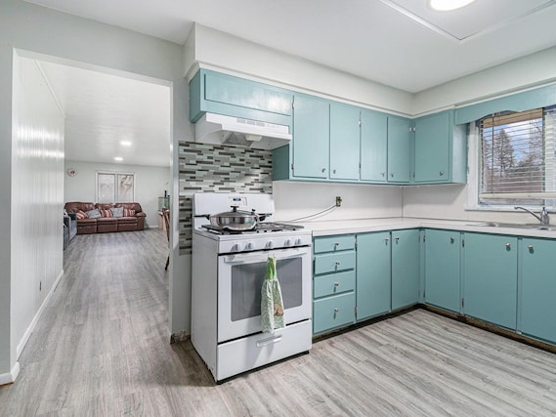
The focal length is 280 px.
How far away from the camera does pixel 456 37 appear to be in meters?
2.35

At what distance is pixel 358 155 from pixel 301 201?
2.53 feet

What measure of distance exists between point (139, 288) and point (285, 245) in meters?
2.61

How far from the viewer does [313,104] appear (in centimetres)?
271

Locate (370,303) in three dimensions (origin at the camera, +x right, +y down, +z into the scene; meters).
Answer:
(0.86, 0.89, 2.70)

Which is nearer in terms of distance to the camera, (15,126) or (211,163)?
(15,126)

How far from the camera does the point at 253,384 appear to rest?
71.0 inches

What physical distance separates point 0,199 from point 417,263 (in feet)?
11.7

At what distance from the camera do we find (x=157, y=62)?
2266 mm

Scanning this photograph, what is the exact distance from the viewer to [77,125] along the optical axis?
16.8 ft

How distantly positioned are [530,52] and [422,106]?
1009mm

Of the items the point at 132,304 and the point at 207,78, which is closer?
the point at 207,78

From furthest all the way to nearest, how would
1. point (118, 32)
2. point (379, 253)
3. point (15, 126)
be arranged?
point (379, 253) → point (118, 32) → point (15, 126)

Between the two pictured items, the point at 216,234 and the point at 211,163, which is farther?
the point at 211,163

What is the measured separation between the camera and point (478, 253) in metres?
2.67

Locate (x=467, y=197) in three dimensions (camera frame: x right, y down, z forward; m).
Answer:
(2.10, -0.12, 3.25)

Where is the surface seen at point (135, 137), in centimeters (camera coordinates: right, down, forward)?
(-312, -155, 606)

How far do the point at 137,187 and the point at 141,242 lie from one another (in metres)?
4.25

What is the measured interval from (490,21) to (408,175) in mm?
1666

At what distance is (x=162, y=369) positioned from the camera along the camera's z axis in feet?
6.33

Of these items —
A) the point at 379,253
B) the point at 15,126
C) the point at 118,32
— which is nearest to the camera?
the point at 15,126

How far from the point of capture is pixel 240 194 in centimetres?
252

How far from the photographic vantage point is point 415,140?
3.51 meters
